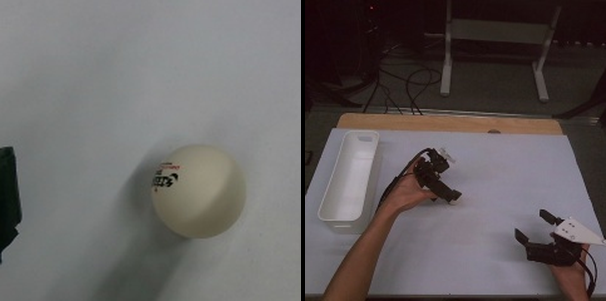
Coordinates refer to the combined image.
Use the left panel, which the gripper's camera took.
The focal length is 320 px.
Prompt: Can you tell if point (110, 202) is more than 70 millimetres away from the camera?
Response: yes

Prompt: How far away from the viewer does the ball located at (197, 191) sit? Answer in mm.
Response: approximately 122 millimetres

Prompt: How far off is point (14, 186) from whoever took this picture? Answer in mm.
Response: approximately 83 millimetres

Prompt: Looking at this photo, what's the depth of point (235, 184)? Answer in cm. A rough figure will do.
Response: approximately 13 centimetres

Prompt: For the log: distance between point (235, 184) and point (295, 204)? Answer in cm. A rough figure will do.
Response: approximately 6 centimetres

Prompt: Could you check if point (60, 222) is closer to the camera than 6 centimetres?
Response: no

